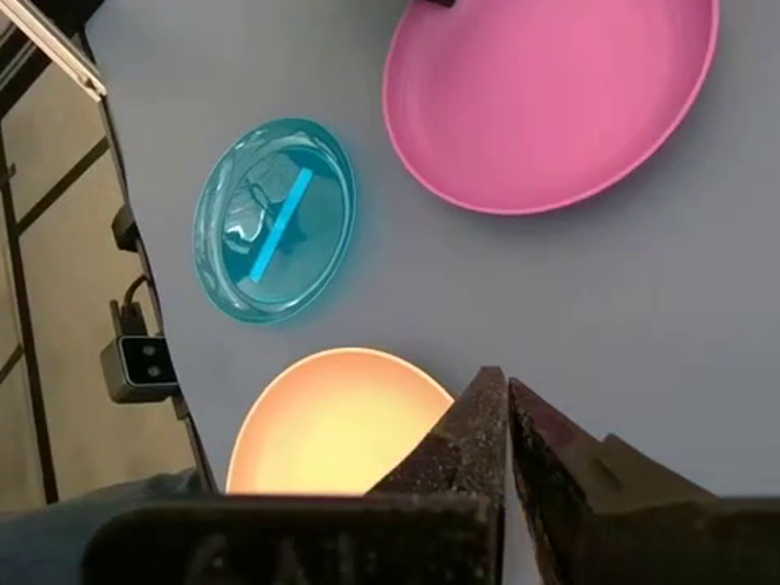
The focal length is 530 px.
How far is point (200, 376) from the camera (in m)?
0.409
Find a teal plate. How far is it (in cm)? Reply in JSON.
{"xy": [275, 212], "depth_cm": 40.2}
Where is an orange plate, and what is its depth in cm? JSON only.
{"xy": [343, 413], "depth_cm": 34.5}
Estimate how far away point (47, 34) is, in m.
0.508
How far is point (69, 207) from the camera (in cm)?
198.6
